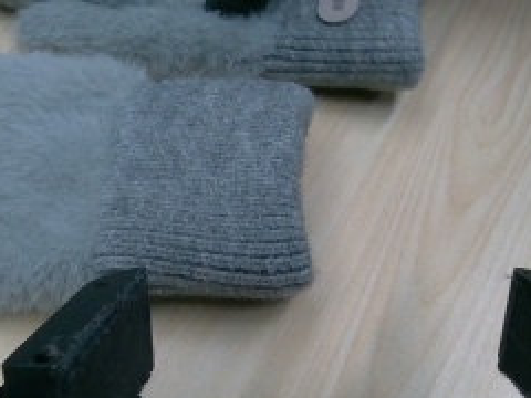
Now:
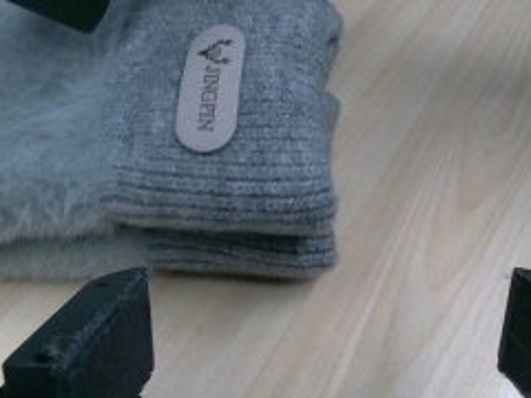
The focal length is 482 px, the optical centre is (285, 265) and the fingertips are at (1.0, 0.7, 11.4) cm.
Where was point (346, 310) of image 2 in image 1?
[328, 330]
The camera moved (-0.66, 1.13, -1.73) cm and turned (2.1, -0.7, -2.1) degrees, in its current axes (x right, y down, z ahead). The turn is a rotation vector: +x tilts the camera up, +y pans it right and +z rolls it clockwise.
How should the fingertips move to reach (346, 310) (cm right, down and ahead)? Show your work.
Same point in image 1: (328, 330)
Lens distortion: small
With the camera's turn undone = (328, 330) rotated by (-2.1, 0.7, 2.1) degrees = (331, 350)
Disparity in y = 350 − 310 = 40 px
Pixels from centre = 350 − 265 = 85 px
Depth = (focal length × move down − pixels from centre × move ahead) / disparity = (482 × 1.13 − 85 × (-1.73)) / 40 = (544.66 − (-147.05)) / 40 = 691.71 / 40 = 17.3 cm
Right of the camera = (x − centre x) × depth / focal length = (346 − 285) × 17.3 / 482 = 2.2 cm
Down from the camera = (y − centre y) × depth / focal length = (310 − 265) × 17.3 / 482 = 1.6 cm
From the fingertips = (right, down, depth) − fingertips = (2.2, 1.6, 17.3) − (1.0, 0.7, 11.4) = (1.2, 0.9, 5.9) cm
Between the fingers? no
